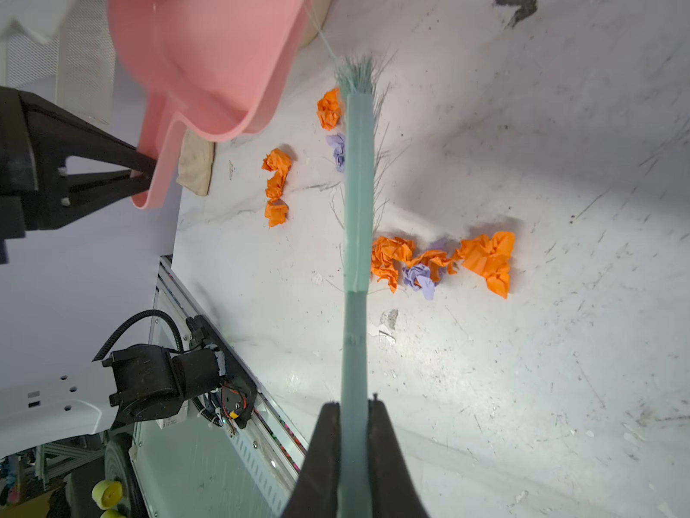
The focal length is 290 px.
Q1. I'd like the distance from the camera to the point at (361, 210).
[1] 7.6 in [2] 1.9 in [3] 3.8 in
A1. [3]

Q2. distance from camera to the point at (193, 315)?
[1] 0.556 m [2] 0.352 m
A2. [1]

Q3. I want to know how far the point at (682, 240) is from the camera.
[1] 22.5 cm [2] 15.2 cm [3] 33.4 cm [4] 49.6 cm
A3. [2]

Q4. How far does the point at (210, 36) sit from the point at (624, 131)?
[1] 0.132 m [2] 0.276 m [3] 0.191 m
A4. [2]

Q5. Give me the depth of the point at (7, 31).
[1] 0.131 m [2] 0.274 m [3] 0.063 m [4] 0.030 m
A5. [1]

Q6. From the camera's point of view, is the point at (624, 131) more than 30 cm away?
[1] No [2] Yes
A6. [1]

